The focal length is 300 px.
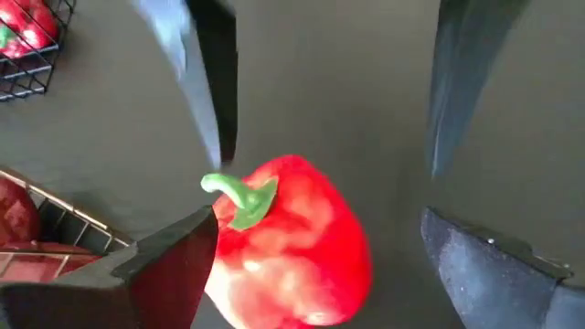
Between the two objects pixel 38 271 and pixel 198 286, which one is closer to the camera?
pixel 198 286

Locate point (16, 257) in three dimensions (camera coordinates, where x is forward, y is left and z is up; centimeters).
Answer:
(16.7, 15.9, -5.1)

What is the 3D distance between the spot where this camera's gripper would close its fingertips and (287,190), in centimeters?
2.1

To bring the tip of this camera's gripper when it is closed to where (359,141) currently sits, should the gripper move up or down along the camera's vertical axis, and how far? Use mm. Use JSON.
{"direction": "up", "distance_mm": 37}

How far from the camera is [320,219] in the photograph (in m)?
0.117

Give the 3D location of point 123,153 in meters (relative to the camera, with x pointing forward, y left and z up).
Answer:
(0.246, 0.143, 0.011)

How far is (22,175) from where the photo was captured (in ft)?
0.876

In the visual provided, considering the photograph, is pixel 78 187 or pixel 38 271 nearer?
pixel 38 271

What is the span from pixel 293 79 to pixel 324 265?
0.162 metres

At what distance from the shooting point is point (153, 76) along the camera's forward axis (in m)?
0.271

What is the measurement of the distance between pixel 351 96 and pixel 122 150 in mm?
193

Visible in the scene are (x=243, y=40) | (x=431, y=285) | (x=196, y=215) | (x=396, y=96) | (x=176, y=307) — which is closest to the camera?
(x=176, y=307)

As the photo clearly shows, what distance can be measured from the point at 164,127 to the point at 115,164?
0.051 m

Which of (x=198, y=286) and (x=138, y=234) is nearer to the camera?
(x=198, y=286)

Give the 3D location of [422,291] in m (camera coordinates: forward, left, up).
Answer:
(0.157, -0.068, -0.066)

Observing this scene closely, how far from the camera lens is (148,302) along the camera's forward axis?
63 millimetres

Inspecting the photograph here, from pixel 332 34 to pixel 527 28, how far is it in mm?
140

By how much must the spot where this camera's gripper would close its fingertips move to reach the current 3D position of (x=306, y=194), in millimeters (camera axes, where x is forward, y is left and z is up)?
(12, 5, 8)

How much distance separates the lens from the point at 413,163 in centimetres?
18.4

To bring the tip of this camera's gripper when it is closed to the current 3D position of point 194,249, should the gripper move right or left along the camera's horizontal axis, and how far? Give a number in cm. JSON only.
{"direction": "left", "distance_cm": 3.9}

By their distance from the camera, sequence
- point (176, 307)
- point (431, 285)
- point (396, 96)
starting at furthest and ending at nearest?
point (396, 96), point (431, 285), point (176, 307)

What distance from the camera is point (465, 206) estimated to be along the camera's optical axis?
0.167m

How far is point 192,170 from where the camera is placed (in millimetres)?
223

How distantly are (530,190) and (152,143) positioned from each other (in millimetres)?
264

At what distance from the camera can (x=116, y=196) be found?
0.763 ft

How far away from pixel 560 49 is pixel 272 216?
0.225m

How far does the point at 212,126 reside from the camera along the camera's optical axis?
0.114 metres
